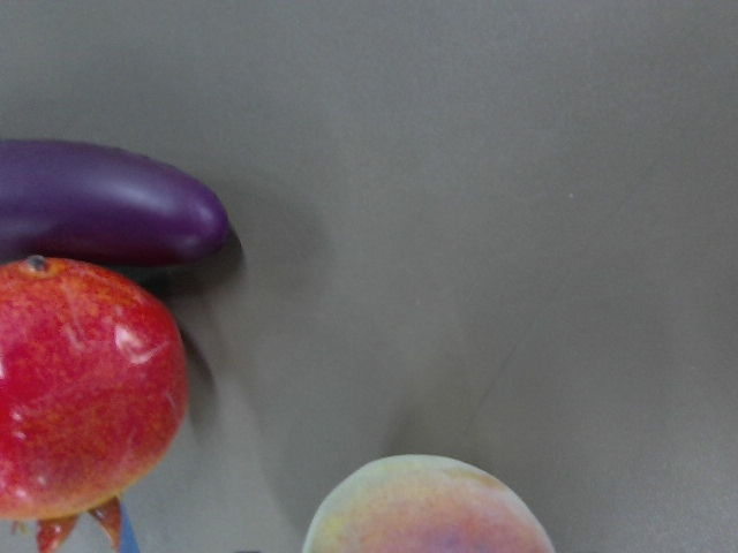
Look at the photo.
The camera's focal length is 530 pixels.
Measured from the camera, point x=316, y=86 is 18.4 cm away.
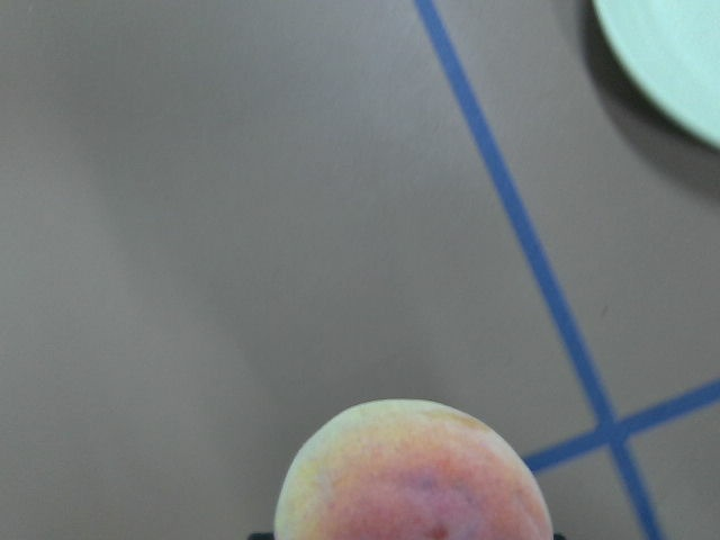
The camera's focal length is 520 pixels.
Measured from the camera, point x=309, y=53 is 31.3 cm away.
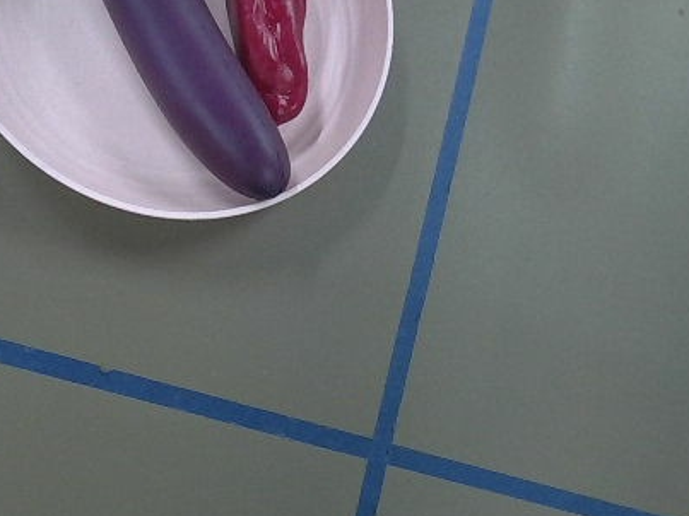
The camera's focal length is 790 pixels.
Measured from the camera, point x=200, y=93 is 33.5 cm away.
